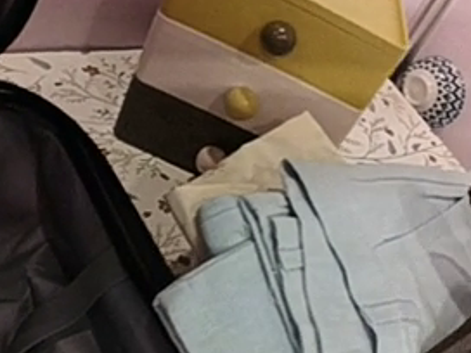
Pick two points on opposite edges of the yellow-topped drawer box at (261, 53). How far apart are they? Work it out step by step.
Actual size ≈ 19.0 cm
Edges: (162, 8), (368, 103)
Apparent size = √((368 − 162)² + (103 − 8)²) = 227 px
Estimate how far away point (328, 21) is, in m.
0.437
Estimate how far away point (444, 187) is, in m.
0.449
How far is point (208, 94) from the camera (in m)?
0.510
